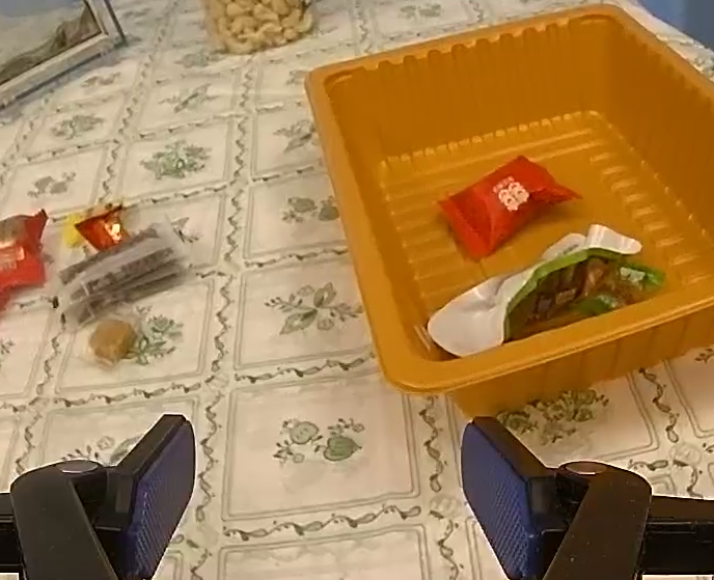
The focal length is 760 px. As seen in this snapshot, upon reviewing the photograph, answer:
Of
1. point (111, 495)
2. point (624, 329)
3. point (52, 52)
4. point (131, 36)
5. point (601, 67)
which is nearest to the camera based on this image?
point (111, 495)

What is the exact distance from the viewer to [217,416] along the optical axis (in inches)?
14.27

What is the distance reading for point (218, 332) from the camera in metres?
0.406

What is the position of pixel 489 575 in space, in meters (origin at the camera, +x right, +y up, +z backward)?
(0.050, -0.108, -0.279)

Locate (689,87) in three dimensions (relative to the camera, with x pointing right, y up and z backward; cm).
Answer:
(18.3, 10.8, -38.9)

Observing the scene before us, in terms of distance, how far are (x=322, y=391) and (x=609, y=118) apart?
0.885ft

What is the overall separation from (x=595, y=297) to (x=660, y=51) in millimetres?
168

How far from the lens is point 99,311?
0.433 m

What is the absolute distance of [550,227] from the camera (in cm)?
41.8

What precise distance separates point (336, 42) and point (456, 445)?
41.8 cm

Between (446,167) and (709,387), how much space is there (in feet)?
0.732

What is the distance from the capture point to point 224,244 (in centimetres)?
46.3

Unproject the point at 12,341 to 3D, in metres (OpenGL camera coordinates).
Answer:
(-0.202, -0.032, -0.427)

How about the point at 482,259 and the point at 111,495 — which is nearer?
the point at 111,495

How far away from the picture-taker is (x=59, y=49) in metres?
0.673

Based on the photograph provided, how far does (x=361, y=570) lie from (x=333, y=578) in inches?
0.45

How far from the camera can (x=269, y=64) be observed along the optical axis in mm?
628

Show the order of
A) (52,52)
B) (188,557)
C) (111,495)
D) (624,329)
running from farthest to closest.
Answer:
(52,52) → (188,557) → (624,329) → (111,495)

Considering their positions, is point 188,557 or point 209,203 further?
point 209,203

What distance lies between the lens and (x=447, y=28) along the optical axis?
0.621m

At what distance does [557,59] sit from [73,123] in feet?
1.306

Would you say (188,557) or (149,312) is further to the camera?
(149,312)

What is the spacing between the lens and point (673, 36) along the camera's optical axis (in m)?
0.551
